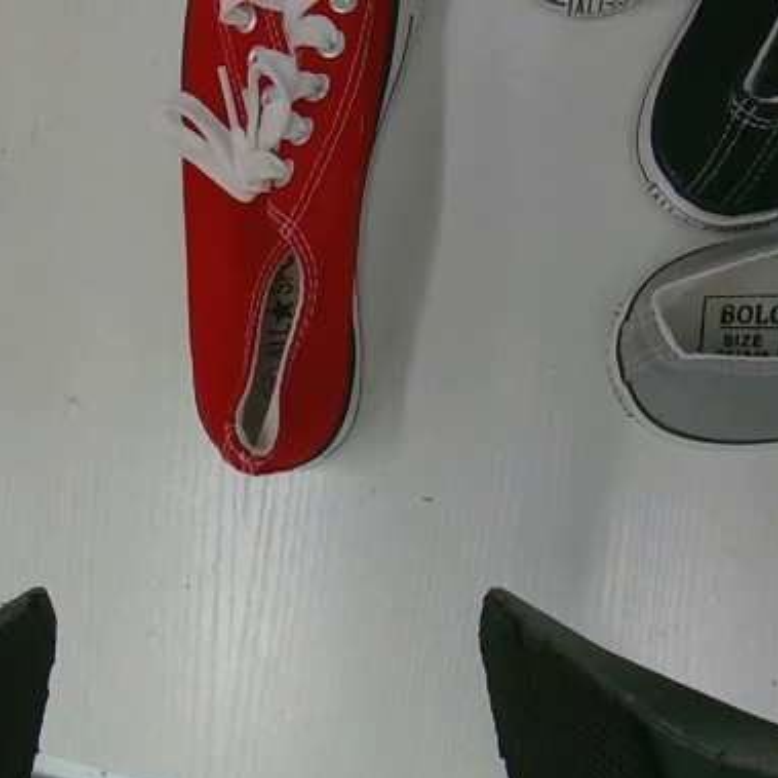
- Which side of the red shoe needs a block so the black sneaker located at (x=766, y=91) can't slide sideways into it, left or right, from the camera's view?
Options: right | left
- right
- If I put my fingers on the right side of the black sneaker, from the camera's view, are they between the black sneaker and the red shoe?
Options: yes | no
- no
